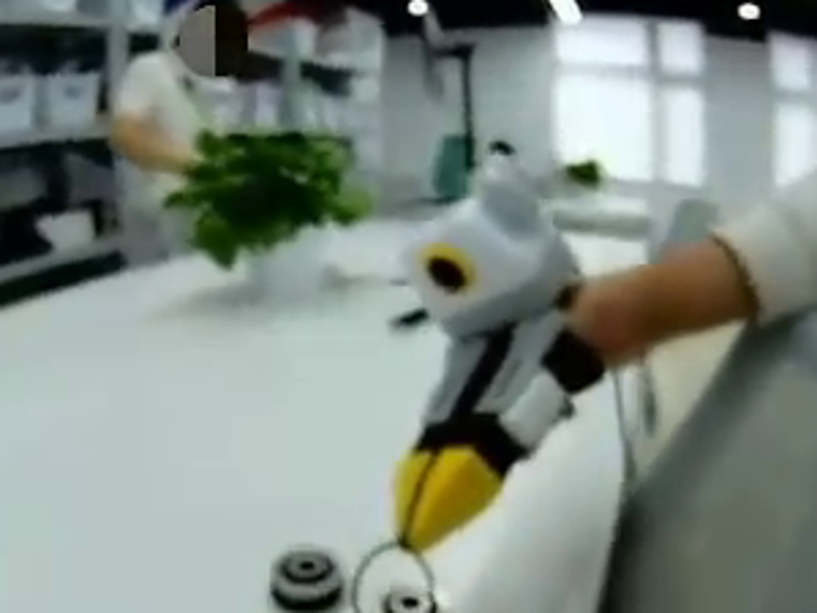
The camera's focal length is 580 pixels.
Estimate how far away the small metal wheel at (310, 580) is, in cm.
32.1
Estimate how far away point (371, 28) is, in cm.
416.0
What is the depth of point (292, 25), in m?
3.229
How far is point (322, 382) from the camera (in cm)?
63.3
